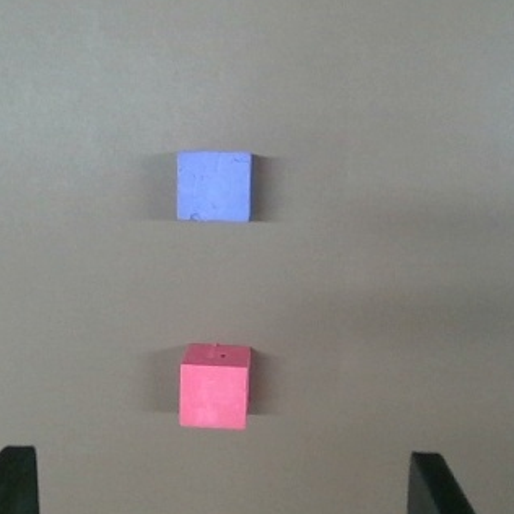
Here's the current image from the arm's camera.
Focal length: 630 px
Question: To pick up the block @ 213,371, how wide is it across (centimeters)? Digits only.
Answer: 6.0

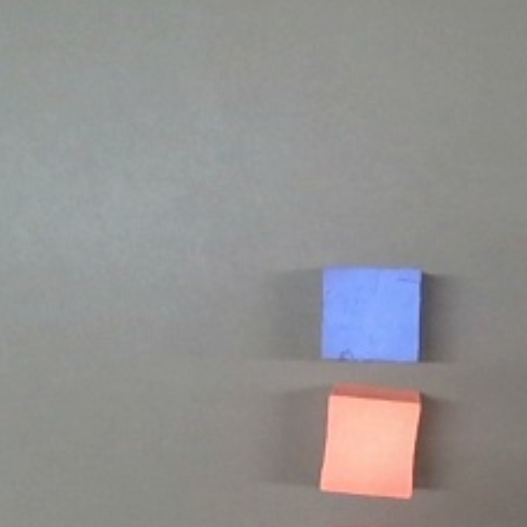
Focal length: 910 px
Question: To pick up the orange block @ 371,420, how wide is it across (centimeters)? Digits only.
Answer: 5.6

